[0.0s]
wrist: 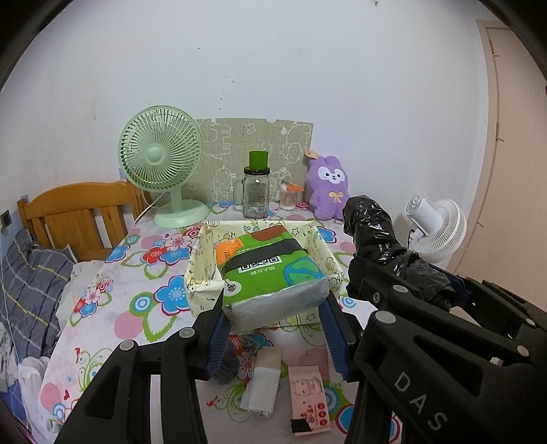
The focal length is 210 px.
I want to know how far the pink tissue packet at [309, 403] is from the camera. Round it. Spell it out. eighteen centimetres
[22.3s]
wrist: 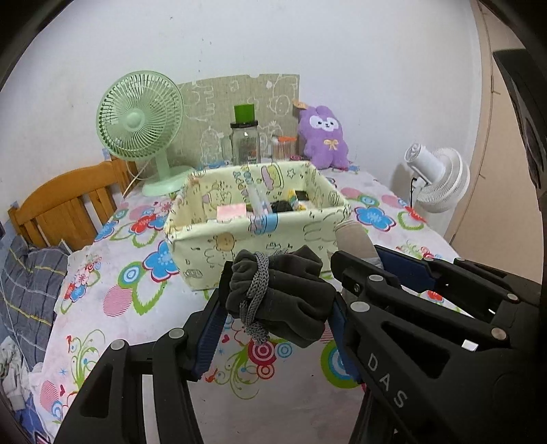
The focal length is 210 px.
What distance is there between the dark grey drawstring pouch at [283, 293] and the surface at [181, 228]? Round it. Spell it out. thirteen centimetres
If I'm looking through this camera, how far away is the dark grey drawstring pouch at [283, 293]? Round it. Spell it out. ten centimetres
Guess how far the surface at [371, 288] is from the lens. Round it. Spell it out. eight centimetres
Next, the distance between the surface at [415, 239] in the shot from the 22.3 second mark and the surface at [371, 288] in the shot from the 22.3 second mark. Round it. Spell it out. thirty-one centimetres
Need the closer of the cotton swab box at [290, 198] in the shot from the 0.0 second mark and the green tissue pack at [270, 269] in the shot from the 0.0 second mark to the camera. the green tissue pack
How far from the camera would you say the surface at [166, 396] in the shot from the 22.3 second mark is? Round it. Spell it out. four centimetres
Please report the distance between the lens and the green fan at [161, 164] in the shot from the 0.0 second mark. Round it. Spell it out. forty centimetres
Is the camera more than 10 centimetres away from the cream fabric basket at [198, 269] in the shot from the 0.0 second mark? yes
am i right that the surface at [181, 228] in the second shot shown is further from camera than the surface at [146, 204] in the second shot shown no
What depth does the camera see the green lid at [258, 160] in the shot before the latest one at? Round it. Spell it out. fifty-three centimetres
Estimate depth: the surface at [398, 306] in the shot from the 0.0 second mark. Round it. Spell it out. seven centimetres
